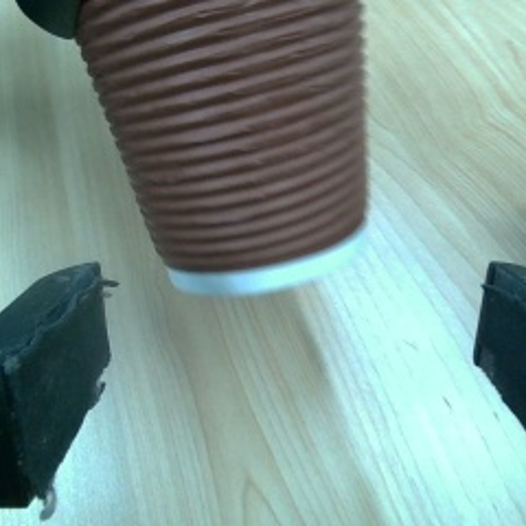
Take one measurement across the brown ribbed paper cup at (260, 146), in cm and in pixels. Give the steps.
Actual span ≈ 6.0 cm
Edge pixels: (119, 146), (364, 146)
Span in pixels = 364 − 119 = 245 px
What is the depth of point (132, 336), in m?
0.21
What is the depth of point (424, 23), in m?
0.30
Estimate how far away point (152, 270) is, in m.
0.23
